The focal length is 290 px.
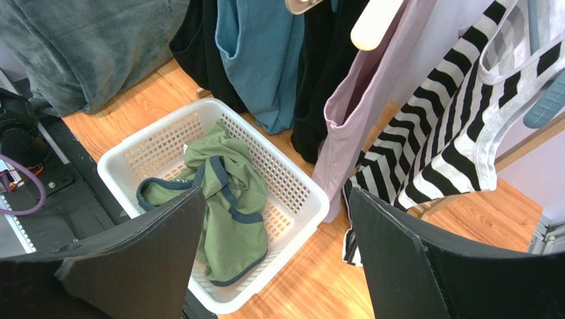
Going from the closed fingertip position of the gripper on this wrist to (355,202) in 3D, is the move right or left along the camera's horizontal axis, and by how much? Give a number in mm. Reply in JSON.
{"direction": "right", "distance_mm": 38}

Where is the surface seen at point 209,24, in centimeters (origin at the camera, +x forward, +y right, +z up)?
(48.1, -11.8, 22.4)

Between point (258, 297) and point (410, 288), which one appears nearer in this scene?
point (410, 288)

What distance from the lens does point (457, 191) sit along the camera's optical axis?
337mm

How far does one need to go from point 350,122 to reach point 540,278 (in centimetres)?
31.0

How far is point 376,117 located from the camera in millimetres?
416

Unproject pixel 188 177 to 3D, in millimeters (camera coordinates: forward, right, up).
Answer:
(578, -183, -40)

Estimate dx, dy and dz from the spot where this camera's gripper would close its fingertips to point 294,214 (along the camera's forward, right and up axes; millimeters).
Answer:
(430, 31, -98)

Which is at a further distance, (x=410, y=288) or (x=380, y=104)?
(x=380, y=104)

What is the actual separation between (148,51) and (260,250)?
0.547 metres

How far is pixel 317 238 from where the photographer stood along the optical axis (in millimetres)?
576

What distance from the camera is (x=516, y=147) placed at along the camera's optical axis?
0.416m

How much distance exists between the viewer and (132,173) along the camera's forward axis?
0.548m

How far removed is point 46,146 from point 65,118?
10.6cm

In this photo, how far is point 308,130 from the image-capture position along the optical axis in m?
0.551

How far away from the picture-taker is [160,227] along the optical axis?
3.70 inches

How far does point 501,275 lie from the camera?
0.161 feet

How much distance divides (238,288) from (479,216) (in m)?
0.568

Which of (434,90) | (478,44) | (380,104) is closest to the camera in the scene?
(380,104)

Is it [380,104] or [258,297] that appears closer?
[380,104]

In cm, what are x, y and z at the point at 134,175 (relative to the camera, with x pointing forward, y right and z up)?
(55.4, -28.1, -3.6)

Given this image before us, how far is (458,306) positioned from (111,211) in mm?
617

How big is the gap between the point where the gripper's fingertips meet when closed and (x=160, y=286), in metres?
0.072

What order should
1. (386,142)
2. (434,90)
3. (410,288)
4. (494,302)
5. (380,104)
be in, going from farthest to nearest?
(386,142) > (434,90) > (380,104) > (410,288) > (494,302)

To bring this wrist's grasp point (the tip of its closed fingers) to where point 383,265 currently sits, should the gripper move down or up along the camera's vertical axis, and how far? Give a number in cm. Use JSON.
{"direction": "down", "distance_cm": 2.1}

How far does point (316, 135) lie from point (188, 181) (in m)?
0.264

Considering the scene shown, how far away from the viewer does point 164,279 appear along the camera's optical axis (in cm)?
9.6
